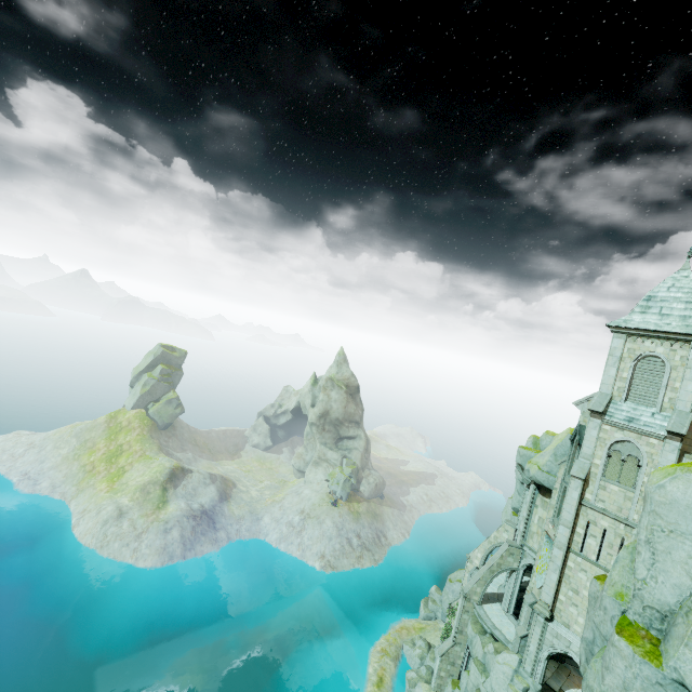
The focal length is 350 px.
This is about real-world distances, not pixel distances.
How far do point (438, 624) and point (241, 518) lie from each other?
34.7 m

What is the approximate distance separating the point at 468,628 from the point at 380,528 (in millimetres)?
37117

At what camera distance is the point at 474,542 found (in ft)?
257

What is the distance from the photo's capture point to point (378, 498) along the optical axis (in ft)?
242

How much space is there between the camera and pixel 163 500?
5606cm

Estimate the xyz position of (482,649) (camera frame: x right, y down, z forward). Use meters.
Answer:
(11.59, 25.71, 29.33)

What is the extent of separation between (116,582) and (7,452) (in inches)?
1605

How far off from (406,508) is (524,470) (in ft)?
173

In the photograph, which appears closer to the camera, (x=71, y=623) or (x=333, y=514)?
(x=71, y=623)

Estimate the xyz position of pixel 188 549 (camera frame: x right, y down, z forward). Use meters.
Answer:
(-23.60, 30.58, 51.91)

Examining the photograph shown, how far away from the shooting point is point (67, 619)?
42.4m

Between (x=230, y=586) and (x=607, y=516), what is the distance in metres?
49.5

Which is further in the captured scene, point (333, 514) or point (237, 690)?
point (333, 514)

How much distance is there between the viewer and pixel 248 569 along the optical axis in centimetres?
5434

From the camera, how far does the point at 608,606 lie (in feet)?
28.9

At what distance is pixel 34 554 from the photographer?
49.7 metres

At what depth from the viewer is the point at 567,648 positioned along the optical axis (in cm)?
2358

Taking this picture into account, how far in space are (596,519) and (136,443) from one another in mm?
71211

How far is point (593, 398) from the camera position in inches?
981

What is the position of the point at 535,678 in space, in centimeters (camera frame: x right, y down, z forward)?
(1351, 2368, 2464)

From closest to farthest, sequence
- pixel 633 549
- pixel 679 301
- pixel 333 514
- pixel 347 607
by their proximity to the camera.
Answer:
pixel 633 549 → pixel 679 301 → pixel 347 607 → pixel 333 514

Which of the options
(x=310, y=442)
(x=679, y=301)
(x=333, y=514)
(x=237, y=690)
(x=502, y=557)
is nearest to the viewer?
(x=679, y=301)

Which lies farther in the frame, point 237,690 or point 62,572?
point 62,572
